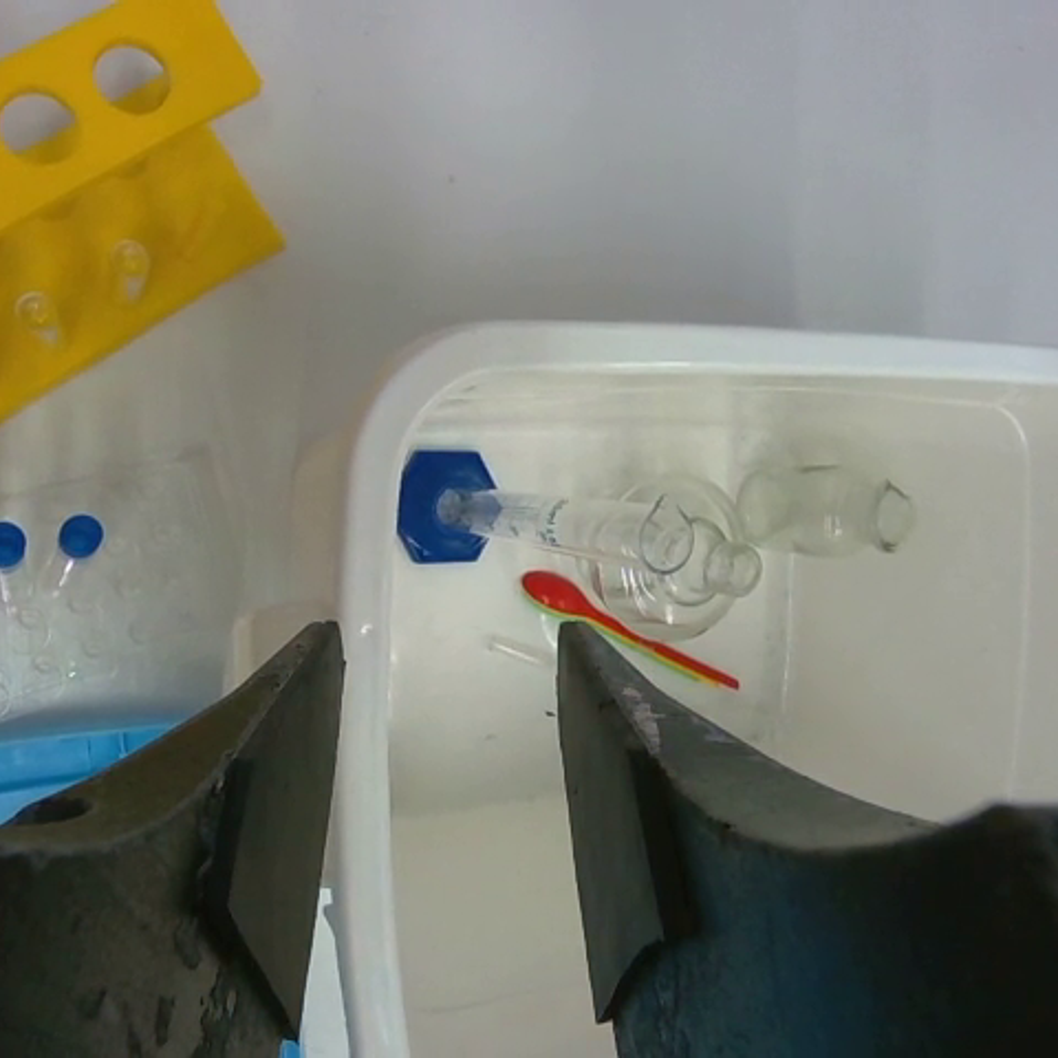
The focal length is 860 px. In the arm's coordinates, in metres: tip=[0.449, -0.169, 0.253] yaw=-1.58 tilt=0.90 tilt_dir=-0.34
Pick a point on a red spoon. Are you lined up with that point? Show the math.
Red spoon: pixel (549, 589)
Spot straight below the gripper: (350, 596)
Gap right in the image ≈ 0.148 m
Gap up in the image ≈ -0.025 m
Image right, in the arm's axes = (cos(yaw), sin(yaw)) = (cos(-1.58), sin(-1.58)) = (-0.009, -1.000)
Image up, in the arm's axes = (-sin(yaw), cos(yaw)) = (1.000, -0.009)
Move = gap right × image right + gap up × image up = 0.148 × (-0.009, -1.000) + (-0.025) × (1.000, -0.009) = (-0.026, -0.148) m
New position = tip + move = (0.449, -0.169) + (-0.026, -0.148) = (0.423, -0.317) m
Length of the move = √((-0.026)² + (-0.148)²) = 0.150 m
Lined up (within 0.02 m)? 0.150 ≥ 0.02, so no
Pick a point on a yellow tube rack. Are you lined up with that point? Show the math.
Yellow tube rack: pixel (100, 210)
Spot straight below the gripper: (350, 596)
Gap right in the image ≈ -0.053 m
Gap up in the image ≈ 0.132 m
Image right, in the arm's axes = (cos(yaw), sin(yaw)) = (cos(-1.58), sin(-1.58)) = (-0.009, -1.000)
Image up, in the arm's axes = (-sin(yaw), cos(yaw)) = (1.000, -0.009)
Move = gap right × image right + gap up × image up = -0.053 × (-0.009, -1.000) + 0.132 × (1.000, -0.009) = (0.132, 0.052) m
New position = tip + move = (0.449, -0.169) + (0.132, 0.052) = (0.581, -0.117) m
Length of the move = √(0.132² + 0.052²) = 0.142 m
Lined up (within 0.02 m)? 0.142 ≥ 0.02, so no
